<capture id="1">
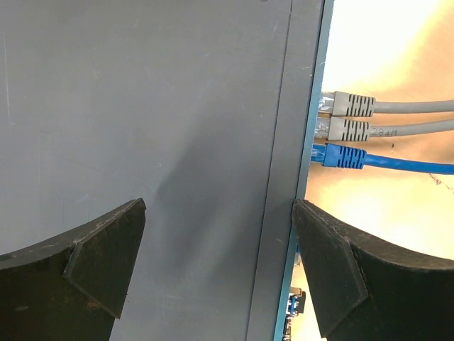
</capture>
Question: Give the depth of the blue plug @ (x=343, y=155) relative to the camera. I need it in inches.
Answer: 6.0 in

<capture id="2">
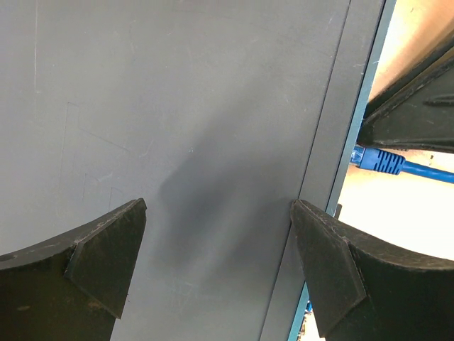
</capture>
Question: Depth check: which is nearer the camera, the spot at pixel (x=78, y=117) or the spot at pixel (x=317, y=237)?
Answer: the spot at pixel (x=317, y=237)

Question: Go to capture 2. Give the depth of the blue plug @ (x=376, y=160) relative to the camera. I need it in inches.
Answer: 6.0 in

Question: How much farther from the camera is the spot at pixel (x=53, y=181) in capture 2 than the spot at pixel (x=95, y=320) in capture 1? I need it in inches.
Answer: 3.1 in

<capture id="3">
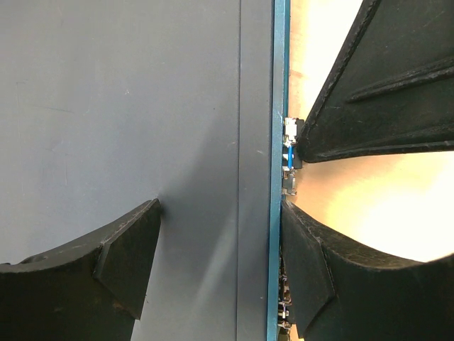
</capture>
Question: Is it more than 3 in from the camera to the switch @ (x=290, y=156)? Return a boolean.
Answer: true

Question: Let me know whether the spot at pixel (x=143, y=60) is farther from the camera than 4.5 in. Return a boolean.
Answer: true

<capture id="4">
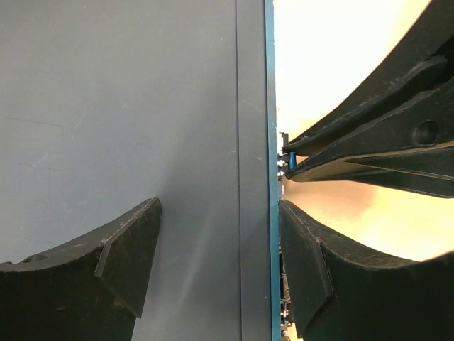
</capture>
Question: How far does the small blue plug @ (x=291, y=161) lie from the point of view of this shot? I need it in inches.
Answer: 6.2 in

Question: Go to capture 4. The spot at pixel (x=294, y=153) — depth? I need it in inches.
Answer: 6.3 in

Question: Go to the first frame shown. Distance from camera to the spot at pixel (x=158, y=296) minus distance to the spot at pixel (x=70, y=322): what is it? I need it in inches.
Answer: 3.5 in

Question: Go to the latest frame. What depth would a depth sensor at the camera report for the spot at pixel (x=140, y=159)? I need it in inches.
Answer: 6.0 in

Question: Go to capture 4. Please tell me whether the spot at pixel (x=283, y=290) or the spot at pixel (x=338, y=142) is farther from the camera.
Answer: the spot at pixel (x=283, y=290)

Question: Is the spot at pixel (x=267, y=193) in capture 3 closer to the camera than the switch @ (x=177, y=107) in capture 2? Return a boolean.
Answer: true

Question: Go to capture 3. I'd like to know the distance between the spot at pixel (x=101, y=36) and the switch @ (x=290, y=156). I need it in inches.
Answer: 4.8 in

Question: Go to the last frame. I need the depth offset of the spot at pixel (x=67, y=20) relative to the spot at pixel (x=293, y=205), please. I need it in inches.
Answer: 1.0 in

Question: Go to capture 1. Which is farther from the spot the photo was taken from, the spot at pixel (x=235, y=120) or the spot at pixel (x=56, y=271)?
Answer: the spot at pixel (x=235, y=120)

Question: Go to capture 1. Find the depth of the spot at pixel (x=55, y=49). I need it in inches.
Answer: 6.4 in

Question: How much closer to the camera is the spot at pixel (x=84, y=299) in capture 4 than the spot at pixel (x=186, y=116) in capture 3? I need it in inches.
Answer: 2.8 in

